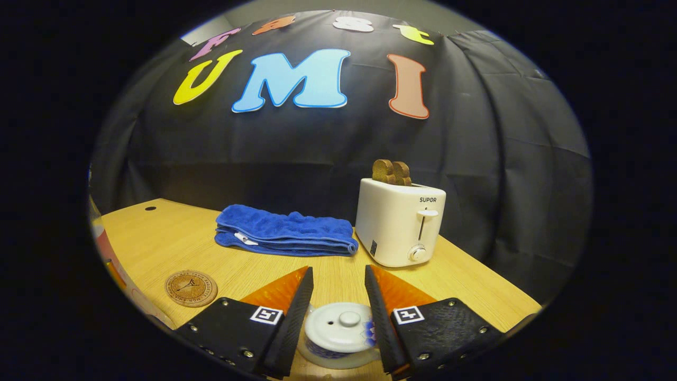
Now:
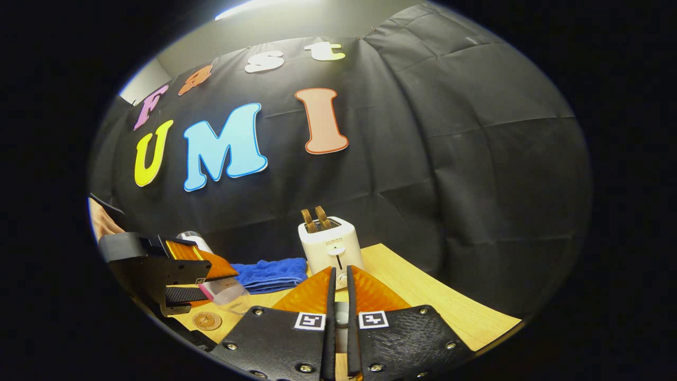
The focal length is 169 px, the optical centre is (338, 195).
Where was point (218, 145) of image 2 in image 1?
[291, 74]
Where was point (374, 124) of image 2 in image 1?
[455, 109]
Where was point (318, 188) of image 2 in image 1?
[391, 148]
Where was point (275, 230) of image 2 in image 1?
[326, 179]
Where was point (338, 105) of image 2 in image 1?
[425, 80]
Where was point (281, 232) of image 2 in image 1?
[331, 183]
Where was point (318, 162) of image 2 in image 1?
[394, 122]
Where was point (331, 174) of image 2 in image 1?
[405, 139]
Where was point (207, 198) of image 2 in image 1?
[256, 123]
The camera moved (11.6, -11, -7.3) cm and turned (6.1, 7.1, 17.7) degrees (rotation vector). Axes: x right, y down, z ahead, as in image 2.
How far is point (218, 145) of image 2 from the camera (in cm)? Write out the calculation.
In image 1: (291, 74)
Lens distortion: too large to triangulate
Estimated depth ≈ 46.0 cm
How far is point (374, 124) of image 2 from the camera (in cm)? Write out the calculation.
In image 1: (455, 109)
Lens distortion: too large to triangulate
Estimated depth ≈ 61.2 cm
